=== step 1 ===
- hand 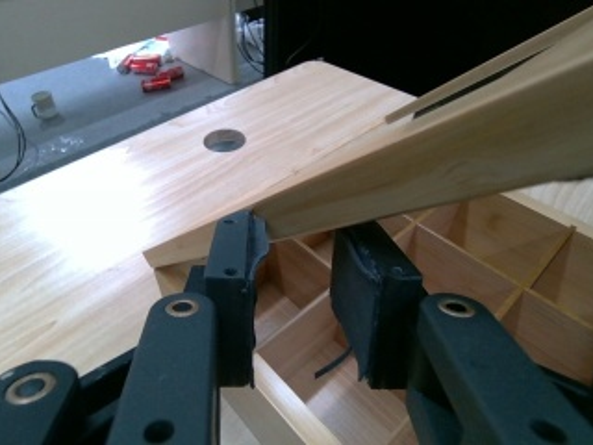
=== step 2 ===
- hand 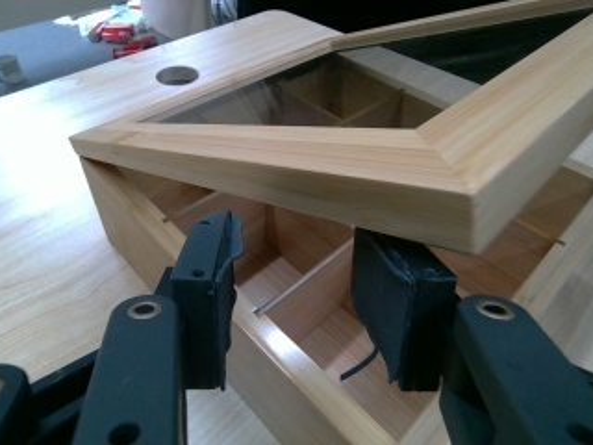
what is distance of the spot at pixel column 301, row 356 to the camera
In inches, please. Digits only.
6.1
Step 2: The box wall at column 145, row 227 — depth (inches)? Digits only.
7.6
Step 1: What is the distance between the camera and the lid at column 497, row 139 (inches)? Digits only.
2.3
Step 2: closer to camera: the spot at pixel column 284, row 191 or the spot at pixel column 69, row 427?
spot at pixel column 69, row 427
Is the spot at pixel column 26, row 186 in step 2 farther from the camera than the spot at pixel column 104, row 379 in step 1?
yes
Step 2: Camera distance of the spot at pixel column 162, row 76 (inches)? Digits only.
17.7
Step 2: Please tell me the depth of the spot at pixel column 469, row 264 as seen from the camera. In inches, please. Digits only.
9.9
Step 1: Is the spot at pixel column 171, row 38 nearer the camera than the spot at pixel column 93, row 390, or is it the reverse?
spot at pixel column 93, row 390
